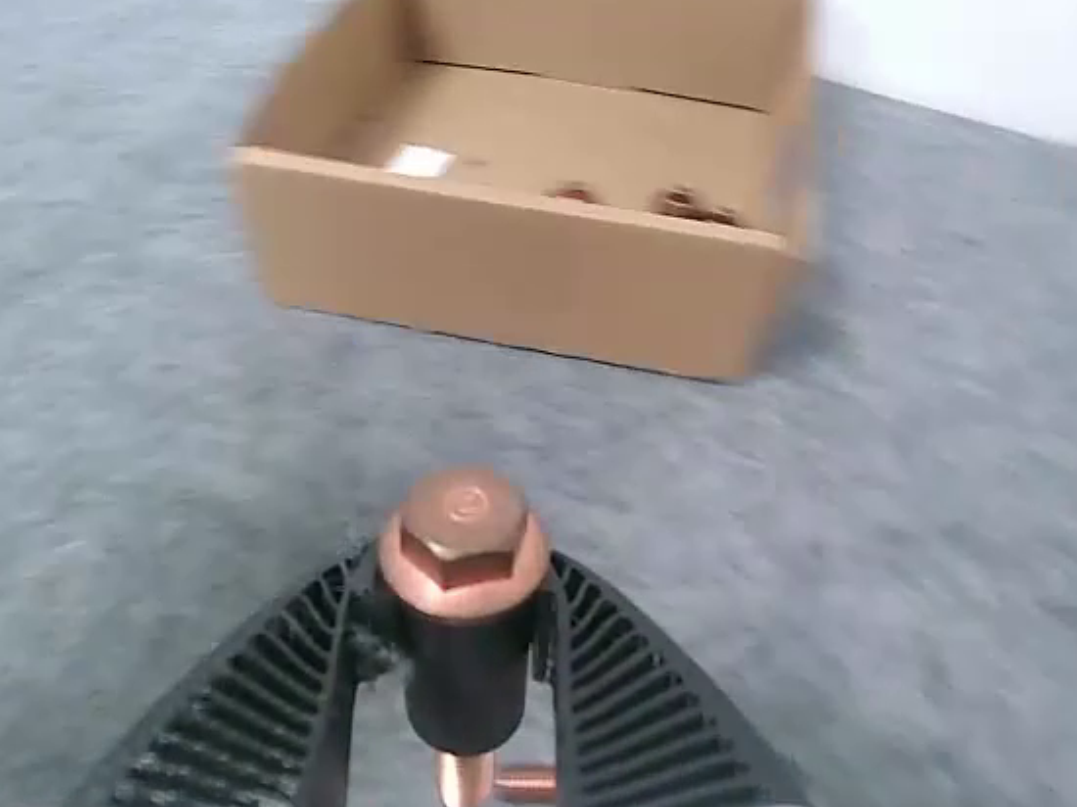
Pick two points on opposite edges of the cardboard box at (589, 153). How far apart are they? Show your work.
Physical size ≈ 19.4 cm
Endpoints: (258, 109), (813, 183)
Apparent size = √((813 - 258)² + (183 - 109)²) = 560 px
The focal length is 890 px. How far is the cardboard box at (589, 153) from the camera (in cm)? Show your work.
Depth = focal length × physical size / apparent size = 890 × 19.4 / 560 = 30.8 cm
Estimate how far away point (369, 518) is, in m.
0.28
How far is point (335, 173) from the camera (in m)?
0.29
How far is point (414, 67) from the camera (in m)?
0.44
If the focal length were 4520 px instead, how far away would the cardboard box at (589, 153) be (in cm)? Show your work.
Depth = focal length × physical size / apparent size = 4520 × 19.4 / 560 = 156.6 cm
